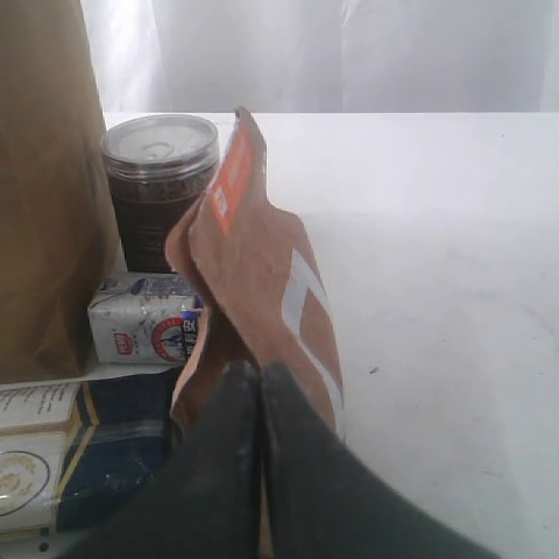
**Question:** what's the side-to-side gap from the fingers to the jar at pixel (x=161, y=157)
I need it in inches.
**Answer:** Left: 2.0in.

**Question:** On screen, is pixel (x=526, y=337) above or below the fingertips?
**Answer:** Above.

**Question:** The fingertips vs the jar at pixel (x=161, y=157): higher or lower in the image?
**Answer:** Lower.

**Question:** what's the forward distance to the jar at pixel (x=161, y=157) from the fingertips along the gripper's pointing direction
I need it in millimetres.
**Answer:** 245mm.

